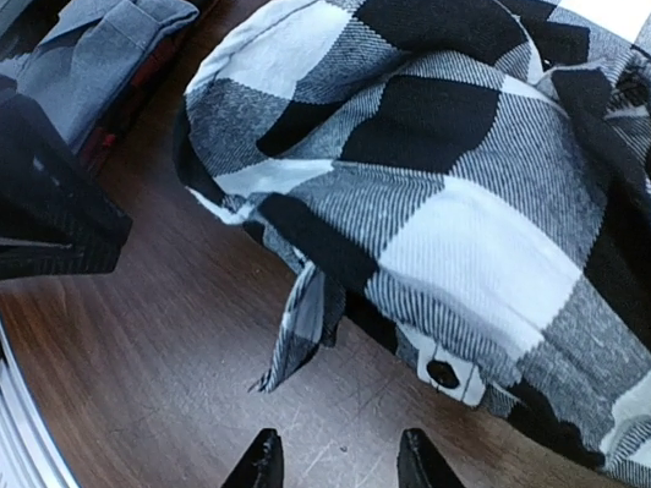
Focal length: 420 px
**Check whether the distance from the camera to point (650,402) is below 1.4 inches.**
nope

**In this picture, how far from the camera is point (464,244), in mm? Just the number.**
87

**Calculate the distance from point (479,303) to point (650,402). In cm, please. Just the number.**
6.2

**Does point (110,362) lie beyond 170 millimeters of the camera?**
yep

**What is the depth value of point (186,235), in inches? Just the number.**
9.1

